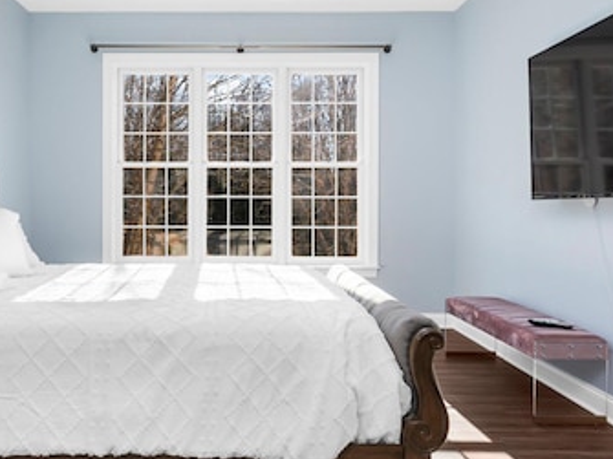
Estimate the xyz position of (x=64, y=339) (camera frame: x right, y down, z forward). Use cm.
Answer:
(-74, 34, 159)

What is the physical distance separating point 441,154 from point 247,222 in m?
1.65

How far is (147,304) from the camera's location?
179 cm

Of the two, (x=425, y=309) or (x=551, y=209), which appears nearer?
(x=551, y=209)

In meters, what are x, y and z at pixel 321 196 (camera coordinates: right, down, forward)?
(0.10, -0.28, 4.47)

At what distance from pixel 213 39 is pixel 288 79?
0.68 m

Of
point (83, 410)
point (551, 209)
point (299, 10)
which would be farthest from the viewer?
point (299, 10)

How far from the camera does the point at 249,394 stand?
1636 millimetres

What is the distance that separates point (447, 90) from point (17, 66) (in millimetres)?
3364

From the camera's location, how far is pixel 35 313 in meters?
1.65

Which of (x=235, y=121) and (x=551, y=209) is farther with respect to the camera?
(x=235, y=121)

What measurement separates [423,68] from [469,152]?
788 mm

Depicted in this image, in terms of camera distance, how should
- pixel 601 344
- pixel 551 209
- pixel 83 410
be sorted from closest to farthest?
pixel 83 410, pixel 601 344, pixel 551 209

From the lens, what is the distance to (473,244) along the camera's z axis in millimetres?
4190

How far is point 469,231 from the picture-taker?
13.9 feet

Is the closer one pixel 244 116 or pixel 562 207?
pixel 562 207

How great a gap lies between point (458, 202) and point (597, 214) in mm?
1654

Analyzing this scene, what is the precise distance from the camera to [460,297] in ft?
13.2

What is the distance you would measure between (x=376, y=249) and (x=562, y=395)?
1732 mm

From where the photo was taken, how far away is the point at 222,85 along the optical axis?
14.2ft

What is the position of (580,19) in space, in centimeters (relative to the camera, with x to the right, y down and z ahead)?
(137, -107, 287)

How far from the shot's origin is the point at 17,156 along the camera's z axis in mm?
3820

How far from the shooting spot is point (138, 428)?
1.60m
